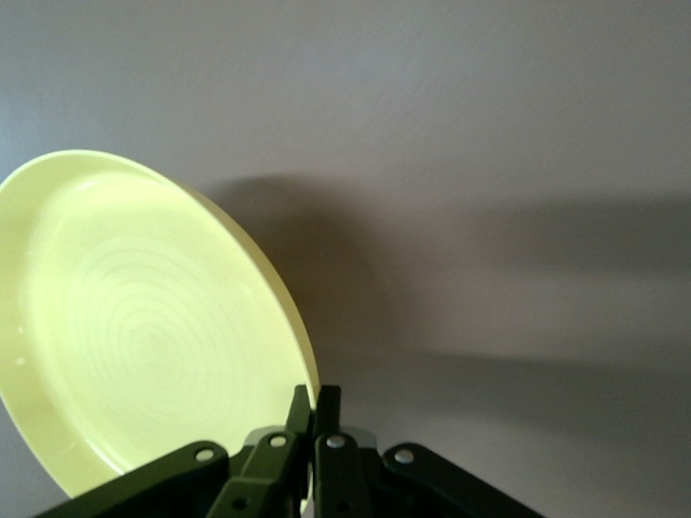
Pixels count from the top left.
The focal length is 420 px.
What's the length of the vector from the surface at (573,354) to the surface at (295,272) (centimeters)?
about 14.2 centimeters
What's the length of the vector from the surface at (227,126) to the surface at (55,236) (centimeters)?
about 9.8 centimeters
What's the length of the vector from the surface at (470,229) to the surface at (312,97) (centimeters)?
about 9.8 centimeters
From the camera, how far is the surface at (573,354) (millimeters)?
about 188 millimeters
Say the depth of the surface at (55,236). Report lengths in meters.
about 0.193 meters
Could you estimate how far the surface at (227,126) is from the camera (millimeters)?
about 221 millimeters
